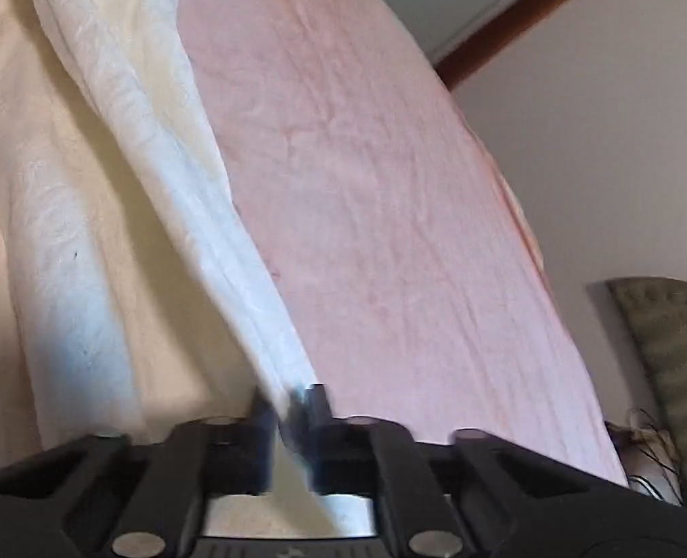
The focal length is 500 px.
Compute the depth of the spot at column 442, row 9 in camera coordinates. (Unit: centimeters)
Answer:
That's 118.3 cm.
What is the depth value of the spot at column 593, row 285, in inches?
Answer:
I'd say 45.3 in.
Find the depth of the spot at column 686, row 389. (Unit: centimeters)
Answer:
Roughly 94.4 cm.
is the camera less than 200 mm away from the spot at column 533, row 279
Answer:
No
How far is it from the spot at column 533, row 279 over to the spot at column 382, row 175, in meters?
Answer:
Approximately 0.226 m.
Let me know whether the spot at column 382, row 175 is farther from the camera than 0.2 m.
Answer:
Yes
